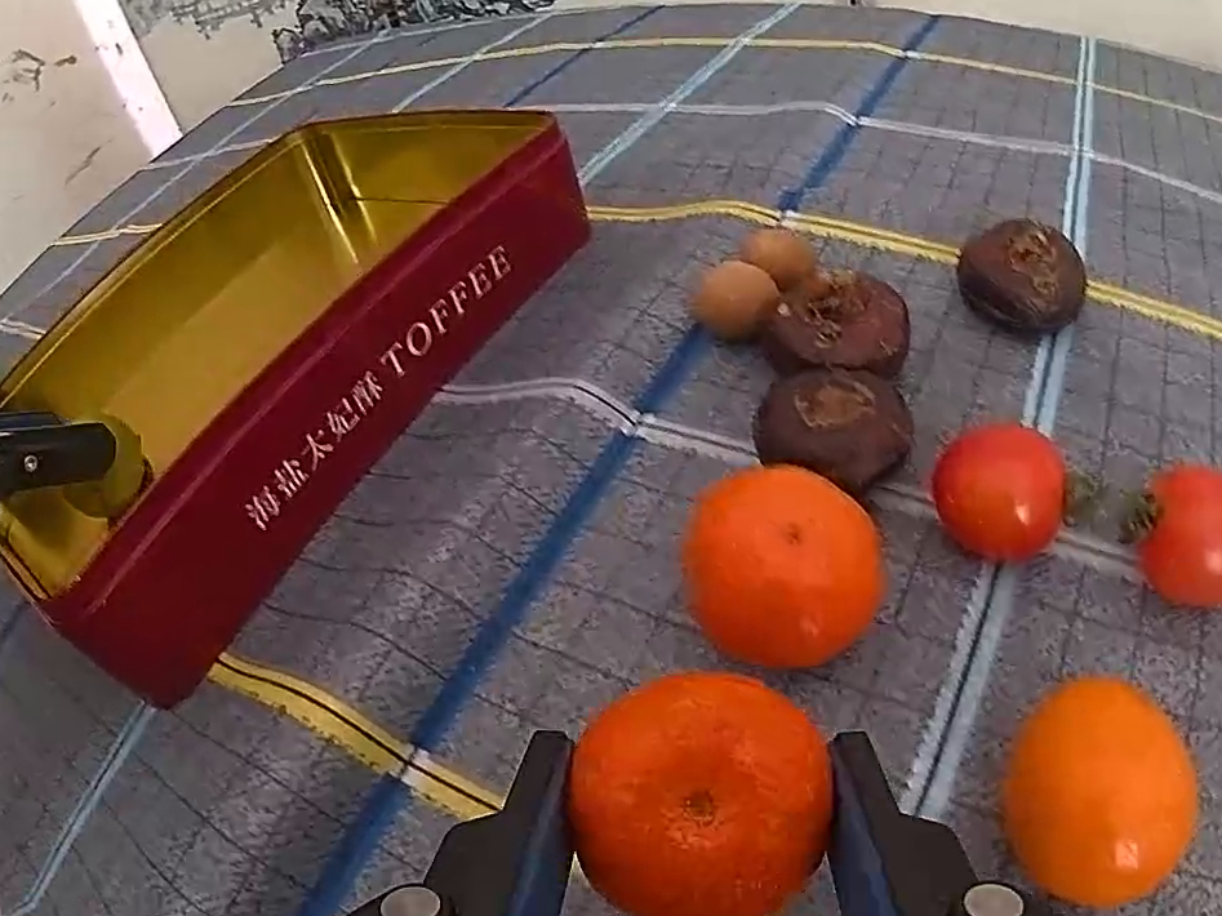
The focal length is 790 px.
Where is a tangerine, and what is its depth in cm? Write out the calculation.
Location: (777, 556)
Edges: (782, 466), (782, 667)
Apparent size = 667 - 466 = 201 px
Real size ~ 4.0 cm
Depth = focal length * real size / apparent size = 790 * 4.0 / 201 = 15.7 cm
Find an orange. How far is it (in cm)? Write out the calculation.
Location: (698, 790)
Edges: (568, 803), (830, 803)
Apparent size = 830 - 568 = 262 px
Real size ~ 3.4 cm
Depth = focal length * real size / apparent size = 790 * 3.4 / 262 = 10.3 cm
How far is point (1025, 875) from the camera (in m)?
0.13
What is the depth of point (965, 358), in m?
0.22
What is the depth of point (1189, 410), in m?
0.20
